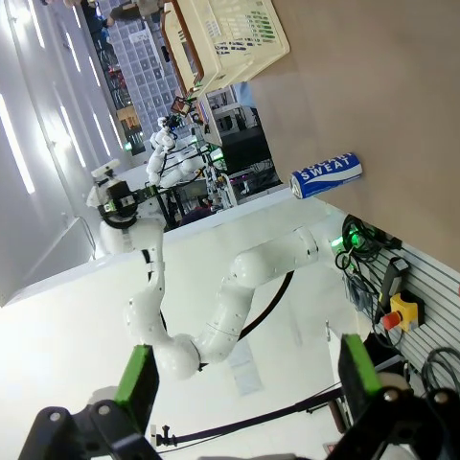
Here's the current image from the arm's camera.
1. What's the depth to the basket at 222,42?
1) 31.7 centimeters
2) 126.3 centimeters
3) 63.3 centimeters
3
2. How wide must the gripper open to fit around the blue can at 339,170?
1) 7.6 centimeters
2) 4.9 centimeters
2
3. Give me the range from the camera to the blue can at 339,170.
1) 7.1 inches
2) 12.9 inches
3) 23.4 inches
3
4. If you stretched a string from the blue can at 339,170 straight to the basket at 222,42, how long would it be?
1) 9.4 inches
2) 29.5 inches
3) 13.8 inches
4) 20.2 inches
3
